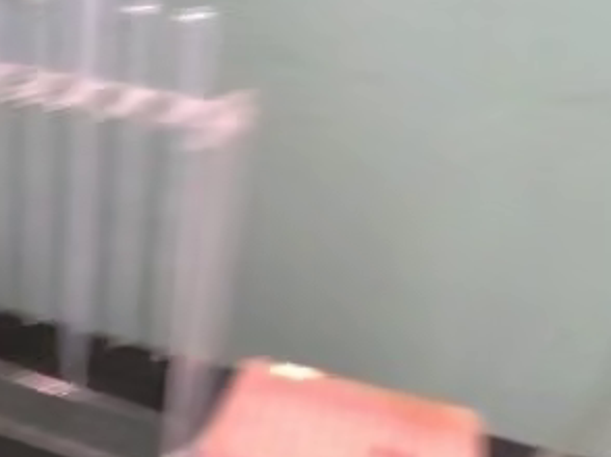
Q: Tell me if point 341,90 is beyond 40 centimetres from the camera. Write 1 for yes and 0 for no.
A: 1
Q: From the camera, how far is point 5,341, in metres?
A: 0.486 metres.
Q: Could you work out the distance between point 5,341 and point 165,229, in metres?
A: 0.338 metres.
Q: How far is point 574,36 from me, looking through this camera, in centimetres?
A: 68.4 centimetres.
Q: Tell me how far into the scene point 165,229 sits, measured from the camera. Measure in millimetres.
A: 814 millimetres.
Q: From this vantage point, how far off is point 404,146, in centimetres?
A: 74.3 centimetres.
